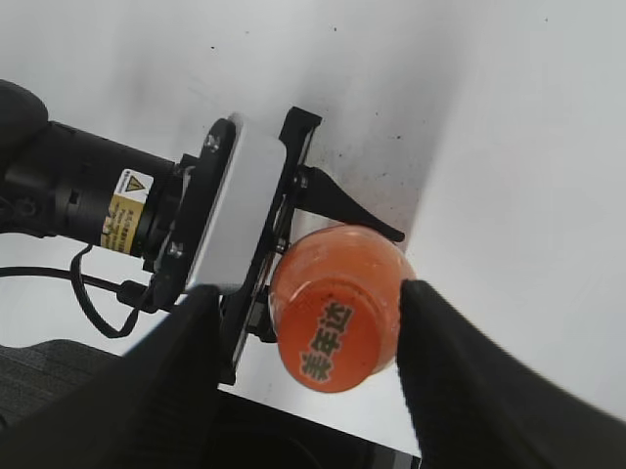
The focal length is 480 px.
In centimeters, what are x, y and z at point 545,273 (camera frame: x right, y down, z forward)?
(18.4, 4.5, 38.8)

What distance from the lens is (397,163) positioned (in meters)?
0.403

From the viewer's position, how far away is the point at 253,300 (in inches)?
12.51

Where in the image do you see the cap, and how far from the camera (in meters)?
[337,341], 0.155 meters

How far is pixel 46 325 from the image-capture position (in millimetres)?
466

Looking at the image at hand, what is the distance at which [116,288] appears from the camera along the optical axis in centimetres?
34.9

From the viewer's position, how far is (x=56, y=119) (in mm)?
455

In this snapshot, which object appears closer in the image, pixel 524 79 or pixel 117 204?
pixel 117 204

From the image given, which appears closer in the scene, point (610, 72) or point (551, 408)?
point (551, 408)

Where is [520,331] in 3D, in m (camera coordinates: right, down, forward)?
(0.167, 0.094, 0.393)

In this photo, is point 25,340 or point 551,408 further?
point 25,340

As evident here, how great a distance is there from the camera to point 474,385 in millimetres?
75

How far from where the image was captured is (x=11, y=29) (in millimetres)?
456

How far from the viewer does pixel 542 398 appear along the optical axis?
71mm

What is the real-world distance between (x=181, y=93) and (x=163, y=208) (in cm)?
19.2

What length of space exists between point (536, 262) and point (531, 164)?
7.9 centimetres

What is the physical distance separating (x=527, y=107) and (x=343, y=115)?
147 mm

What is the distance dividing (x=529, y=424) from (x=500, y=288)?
353 millimetres
